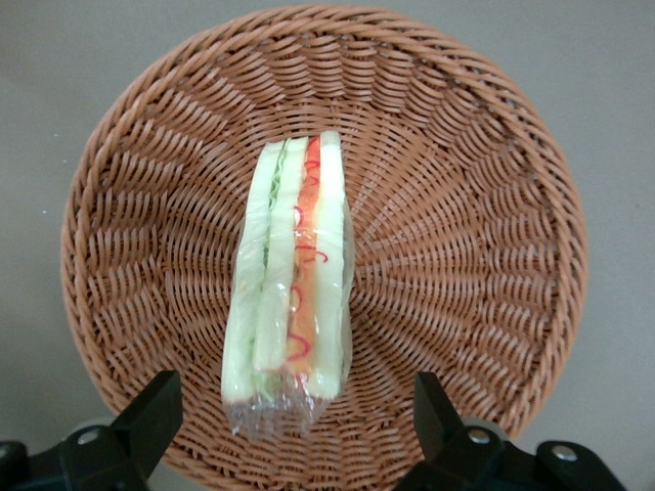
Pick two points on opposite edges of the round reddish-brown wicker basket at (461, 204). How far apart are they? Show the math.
Physical span ≈ 29.0 cm
Edge pixels: (60, 248), (586, 248)
Apparent span = 586 - 60 = 526 px
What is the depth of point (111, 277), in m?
0.240
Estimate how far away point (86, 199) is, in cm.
21.5
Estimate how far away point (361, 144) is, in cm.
24.9
